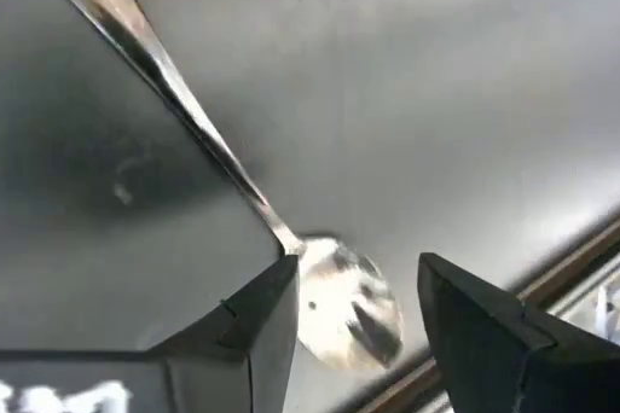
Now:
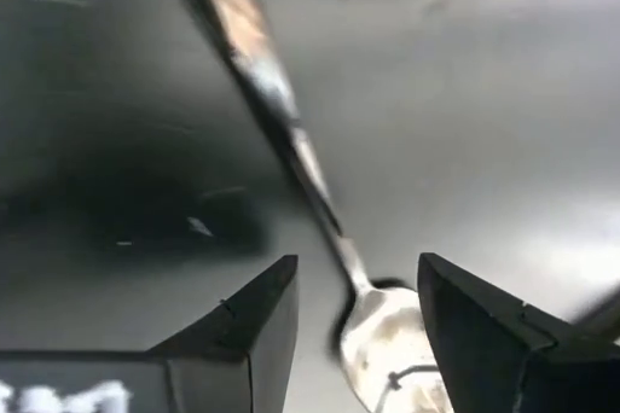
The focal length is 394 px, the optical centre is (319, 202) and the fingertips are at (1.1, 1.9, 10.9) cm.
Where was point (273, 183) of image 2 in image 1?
[190, 156]
